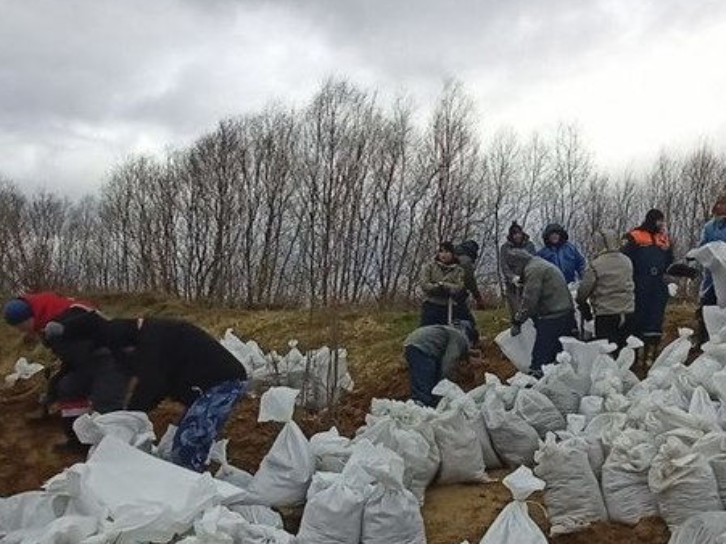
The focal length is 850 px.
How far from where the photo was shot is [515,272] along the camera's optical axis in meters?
6.52

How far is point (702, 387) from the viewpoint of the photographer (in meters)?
4.40

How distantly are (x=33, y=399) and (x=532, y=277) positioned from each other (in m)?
3.99

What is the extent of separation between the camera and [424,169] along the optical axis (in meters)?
18.8

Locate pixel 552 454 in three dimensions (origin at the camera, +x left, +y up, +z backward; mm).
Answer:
(-872, -838, -3795)

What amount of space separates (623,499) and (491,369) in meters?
3.54

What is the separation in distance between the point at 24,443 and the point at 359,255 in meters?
3.17

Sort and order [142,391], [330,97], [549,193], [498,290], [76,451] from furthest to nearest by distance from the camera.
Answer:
[549,193]
[498,290]
[330,97]
[76,451]
[142,391]

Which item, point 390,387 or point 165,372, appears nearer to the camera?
point 165,372

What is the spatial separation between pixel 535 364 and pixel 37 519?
11.9 ft

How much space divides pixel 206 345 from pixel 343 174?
2959 millimetres

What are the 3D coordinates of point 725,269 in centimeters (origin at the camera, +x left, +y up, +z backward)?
(-275, 2, -629)

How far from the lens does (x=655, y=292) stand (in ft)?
21.2

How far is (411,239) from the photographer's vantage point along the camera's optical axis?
18.3m

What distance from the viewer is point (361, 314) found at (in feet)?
35.7

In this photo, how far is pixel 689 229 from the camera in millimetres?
19760

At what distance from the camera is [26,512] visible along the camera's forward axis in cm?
369

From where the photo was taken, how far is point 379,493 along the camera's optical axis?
140 inches

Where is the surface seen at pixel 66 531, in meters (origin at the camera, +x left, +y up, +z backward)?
(1.14, -1.01, -3.30)

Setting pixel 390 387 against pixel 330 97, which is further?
pixel 330 97

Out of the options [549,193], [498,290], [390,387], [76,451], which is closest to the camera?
[76,451]

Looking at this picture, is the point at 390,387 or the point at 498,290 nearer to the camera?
the point at 390,387

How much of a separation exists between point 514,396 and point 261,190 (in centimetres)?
1561
